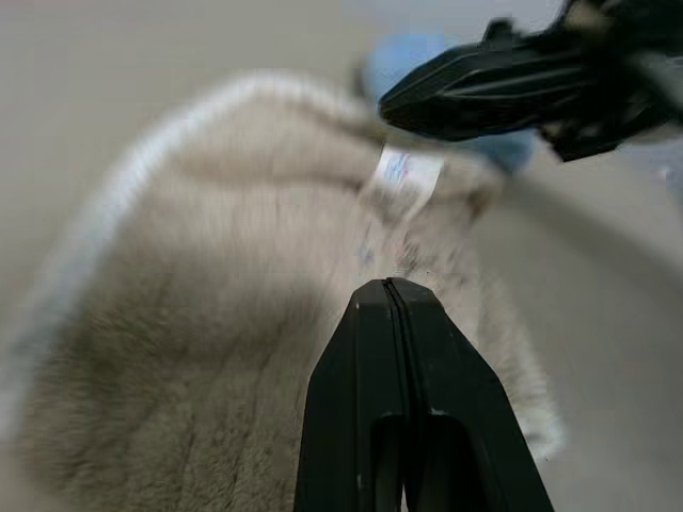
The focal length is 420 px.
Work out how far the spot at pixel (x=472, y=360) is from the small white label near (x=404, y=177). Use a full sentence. The 3D distance between the spot at pixel (x=472, y=360) and the small white label near (x=404, y=177) comes to 123 mm.
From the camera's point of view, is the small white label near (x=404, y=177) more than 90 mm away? Yes.
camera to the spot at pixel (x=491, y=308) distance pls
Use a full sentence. The spot at pixel (x=491, y=308) is at a depth of 171 mm.
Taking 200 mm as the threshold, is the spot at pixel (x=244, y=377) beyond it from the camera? No.
